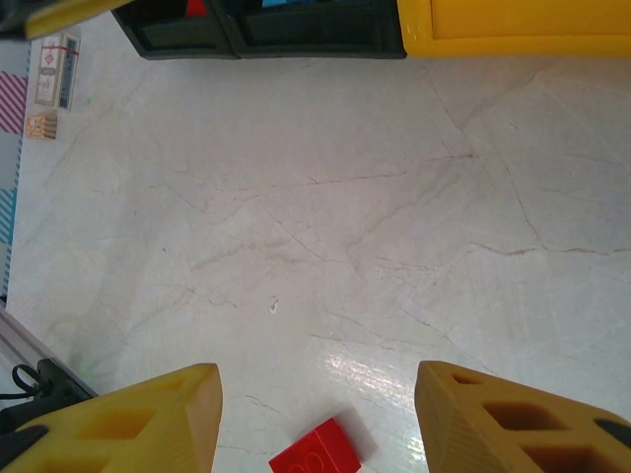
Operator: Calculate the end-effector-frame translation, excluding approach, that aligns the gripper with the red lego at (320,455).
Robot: 0.4 cm right / 13.9 cm down.
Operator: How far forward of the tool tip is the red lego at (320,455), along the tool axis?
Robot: 7.6 cm.
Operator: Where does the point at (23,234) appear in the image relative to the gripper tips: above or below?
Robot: Above.
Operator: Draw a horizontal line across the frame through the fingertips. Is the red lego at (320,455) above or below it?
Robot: Below.
